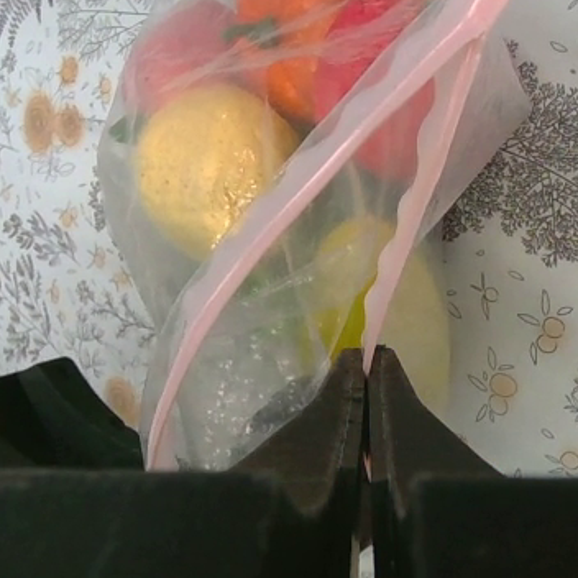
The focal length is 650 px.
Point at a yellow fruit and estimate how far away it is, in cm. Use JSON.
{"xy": [215, 146], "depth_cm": 25.3}
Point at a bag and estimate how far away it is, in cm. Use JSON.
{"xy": [317, 97], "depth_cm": 24.8}
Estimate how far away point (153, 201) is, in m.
0.260
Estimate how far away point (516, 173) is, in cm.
27.9
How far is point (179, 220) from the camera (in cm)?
25.6
